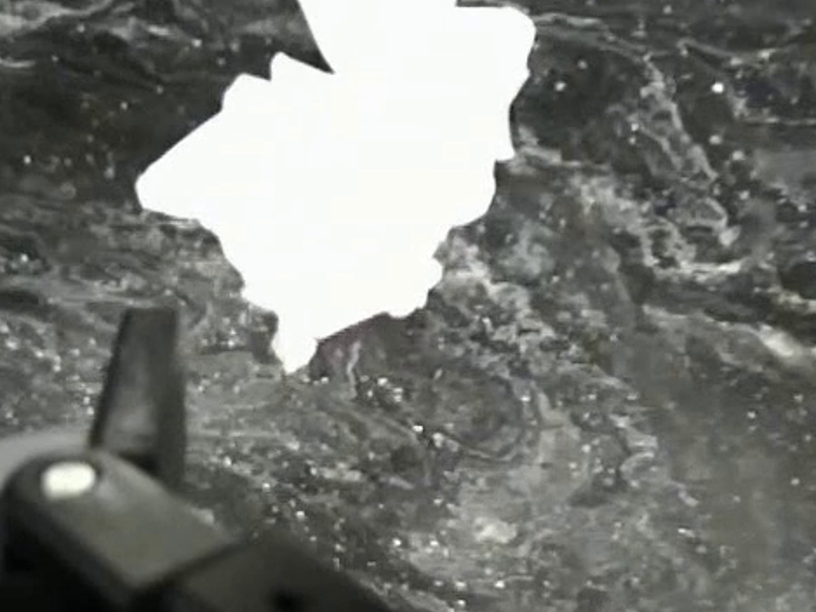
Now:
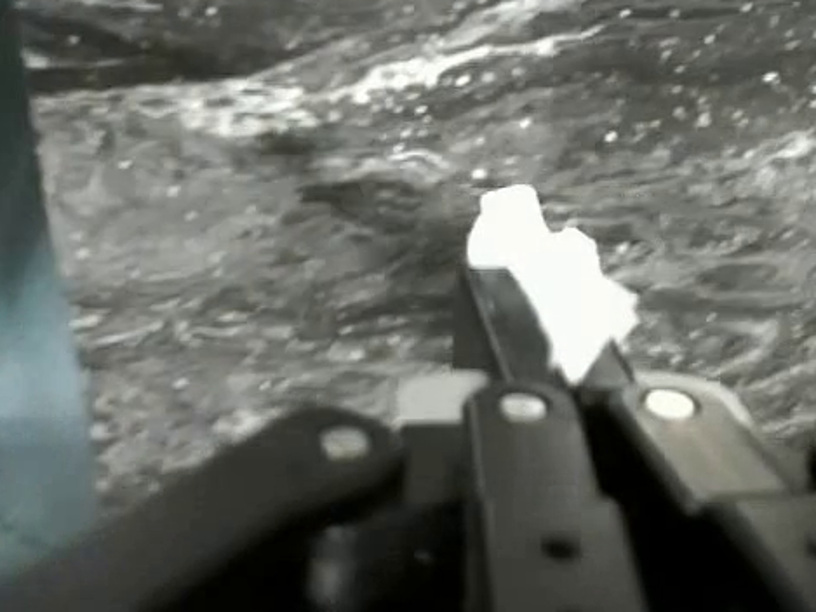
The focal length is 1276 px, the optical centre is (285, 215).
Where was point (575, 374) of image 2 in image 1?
moved
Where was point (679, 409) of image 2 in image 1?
moved
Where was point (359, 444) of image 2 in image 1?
on the gripper
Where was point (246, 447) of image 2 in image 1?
on the gripper
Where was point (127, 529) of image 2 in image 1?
on the gripper
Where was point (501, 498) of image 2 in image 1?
on the gripper
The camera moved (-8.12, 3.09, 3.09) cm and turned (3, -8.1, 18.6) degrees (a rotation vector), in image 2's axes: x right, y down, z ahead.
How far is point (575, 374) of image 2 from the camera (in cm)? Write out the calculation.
Same point in image 1: it moved, so can't triangulate
Depth by eye ≈ 13.8 cm
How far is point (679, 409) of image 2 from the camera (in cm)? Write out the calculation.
Same point in image 1: it moved, so can't triangulate
Depth by eye ≈ 12.7 cm
